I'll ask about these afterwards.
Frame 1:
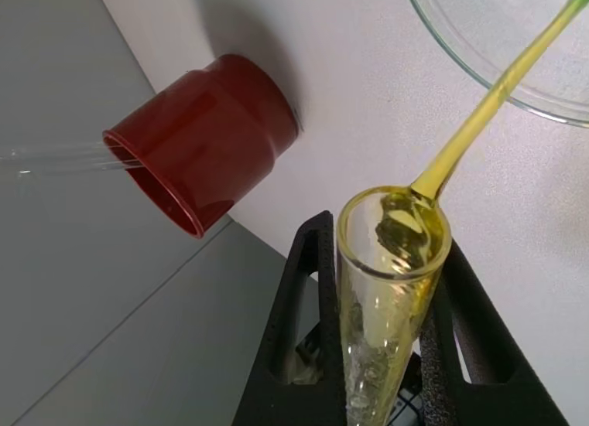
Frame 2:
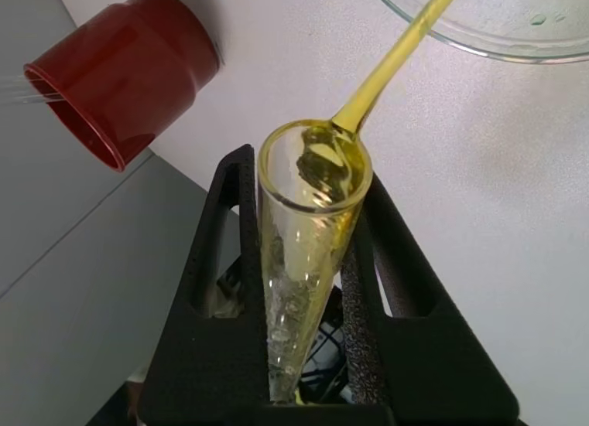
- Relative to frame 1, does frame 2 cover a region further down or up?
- Down
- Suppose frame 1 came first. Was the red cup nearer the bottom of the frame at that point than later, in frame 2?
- Yes
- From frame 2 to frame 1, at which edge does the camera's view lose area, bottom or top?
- Bottom
